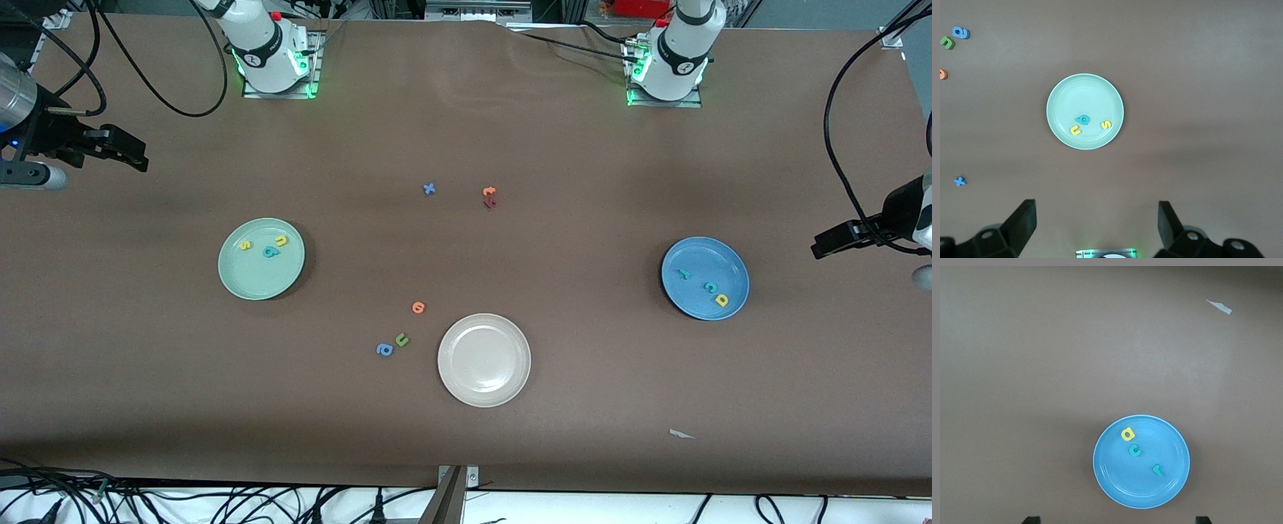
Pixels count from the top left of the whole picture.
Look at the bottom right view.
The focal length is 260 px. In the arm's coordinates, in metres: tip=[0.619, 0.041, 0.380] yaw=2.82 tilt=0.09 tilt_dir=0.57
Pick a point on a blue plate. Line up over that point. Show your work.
Blue plate: at (1120, 481)
Where the gripper would land: (1140, 424)
Offset right in the image: about -0.044 m
Offset up in the image: about -0.122 m
Image right, in the arm's axes = (cos(yaw), sin(yaw)) = (cos(2.82), sin(2.82)) = (-0.949, 0.316)
Image up, in the arm's axes = (-sin(yaw), cos(yaw)) = (-0.316, -0.949)
Move = offset right * image right + offset up * image up = -0.044 * (-0.949, 0.316) + (-0.122) * (-0.316, -0.949) = (0.080, 0.102) m
Goal = tip + move = (0.619, 0.041) + (0.080, 0.102) = (0.699, 0.143) m
Distance to move = sqrt(0.080^2 + 0.102^2) = 0.130 m
Lined up before moving (within 0.02 m)? 0.130 >= 0.02, so no
